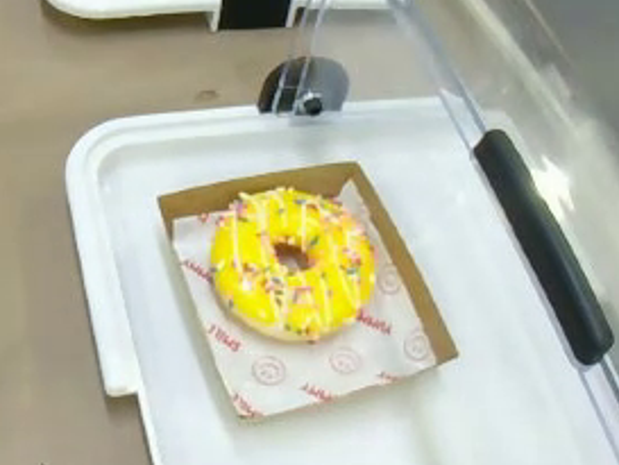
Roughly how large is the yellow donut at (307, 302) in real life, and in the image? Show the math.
True size ≈ 9.1 cm
Edges: (212, 265), (372, 265)
Size in pixels = 372 - 212 = 160 px
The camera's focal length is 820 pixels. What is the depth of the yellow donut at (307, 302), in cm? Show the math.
Depth = focal length · true size / size in pixels = 820 · 9.1 / 160 = 46.6 cm
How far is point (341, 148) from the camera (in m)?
0.532
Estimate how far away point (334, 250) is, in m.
0.458
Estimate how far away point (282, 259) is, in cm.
45.3
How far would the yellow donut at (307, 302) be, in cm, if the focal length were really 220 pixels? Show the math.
Depth = focal length · true size / size in pixels = 220 · 9.1 / 160 = 12.5 cm
